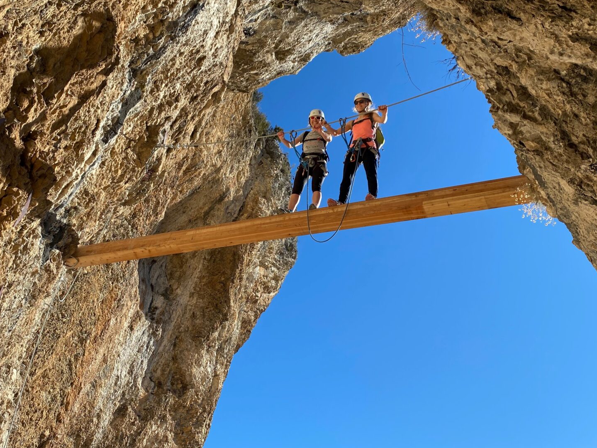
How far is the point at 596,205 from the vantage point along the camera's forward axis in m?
2.90

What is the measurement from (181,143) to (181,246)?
2.42 m

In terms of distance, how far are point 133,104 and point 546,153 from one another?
15.8 ft

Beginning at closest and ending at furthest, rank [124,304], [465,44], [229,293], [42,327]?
[465,44], [42,327], [124,304], [229,293]

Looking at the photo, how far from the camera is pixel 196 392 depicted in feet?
32.7

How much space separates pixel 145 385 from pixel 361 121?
18.6 ft

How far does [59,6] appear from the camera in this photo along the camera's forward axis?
4717 millimetres

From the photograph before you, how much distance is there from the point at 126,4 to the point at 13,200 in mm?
2220

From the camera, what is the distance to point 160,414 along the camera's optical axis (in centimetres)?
941

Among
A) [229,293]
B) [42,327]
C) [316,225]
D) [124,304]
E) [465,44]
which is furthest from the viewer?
[229,293]

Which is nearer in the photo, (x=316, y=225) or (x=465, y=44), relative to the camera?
(x=465, y=44)

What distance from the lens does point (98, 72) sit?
18.2 ft

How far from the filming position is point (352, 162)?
7045 millimetres

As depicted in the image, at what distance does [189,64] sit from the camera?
7015mm

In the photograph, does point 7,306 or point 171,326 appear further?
point 171,326

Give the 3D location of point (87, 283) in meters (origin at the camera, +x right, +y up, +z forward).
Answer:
(-2.84, -0.79, 7.39)

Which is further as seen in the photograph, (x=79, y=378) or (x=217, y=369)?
(x=217, y=369)

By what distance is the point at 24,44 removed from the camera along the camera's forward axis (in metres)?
4.68

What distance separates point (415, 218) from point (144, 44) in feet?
11.4

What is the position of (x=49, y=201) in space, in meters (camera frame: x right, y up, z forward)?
(-2.62, 0.24, 5.75)

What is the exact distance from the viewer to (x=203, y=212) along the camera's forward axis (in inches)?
385

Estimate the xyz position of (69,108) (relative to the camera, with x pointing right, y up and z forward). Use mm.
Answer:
(-2306, 1165, 5473)

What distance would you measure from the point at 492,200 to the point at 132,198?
4.78 m
